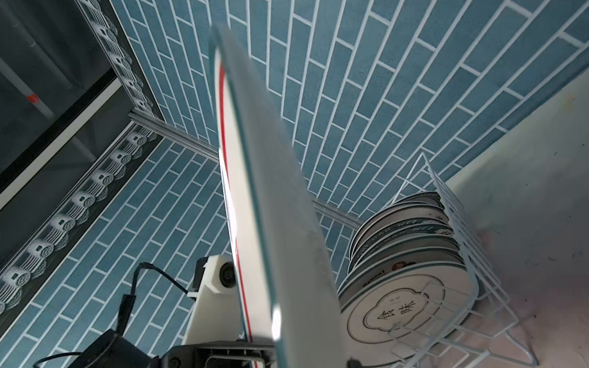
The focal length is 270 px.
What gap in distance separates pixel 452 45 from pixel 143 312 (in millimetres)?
925

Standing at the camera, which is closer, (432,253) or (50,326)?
(432,253)

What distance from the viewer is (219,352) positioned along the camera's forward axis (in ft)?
0.590

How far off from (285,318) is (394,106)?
558 mm

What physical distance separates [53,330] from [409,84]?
1.009 m

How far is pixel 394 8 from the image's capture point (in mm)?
424

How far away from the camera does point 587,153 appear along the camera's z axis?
0.266 meters

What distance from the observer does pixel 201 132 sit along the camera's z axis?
97.6cm

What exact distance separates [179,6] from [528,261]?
714 millimetres

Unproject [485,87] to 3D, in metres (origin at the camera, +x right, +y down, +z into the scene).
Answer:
(0.321, -0.151, 0.436)

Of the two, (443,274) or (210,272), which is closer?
(210,272)

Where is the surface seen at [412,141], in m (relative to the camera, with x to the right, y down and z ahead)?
(0.267, -0.087, 0.591)

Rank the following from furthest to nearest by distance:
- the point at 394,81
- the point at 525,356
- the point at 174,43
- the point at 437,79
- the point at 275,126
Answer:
the point at 174,43
the point at 394,81
the point at 437,79
the point at 525,356
the point at 275,126

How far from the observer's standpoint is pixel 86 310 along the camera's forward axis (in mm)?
781

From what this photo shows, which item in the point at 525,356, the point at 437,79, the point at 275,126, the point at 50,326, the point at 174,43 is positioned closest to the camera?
the point at 275,126

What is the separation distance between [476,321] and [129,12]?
86.0 centimetres

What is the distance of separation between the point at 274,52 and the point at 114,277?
715mm

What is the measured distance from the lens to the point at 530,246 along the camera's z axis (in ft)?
0.925

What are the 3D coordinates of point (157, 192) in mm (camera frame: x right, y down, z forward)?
(-428, 34, 950)

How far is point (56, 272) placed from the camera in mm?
815

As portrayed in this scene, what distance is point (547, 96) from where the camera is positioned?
0.400m

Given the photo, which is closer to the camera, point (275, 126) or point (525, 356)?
point (275, 126)

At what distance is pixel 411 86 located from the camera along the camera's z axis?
0.500m
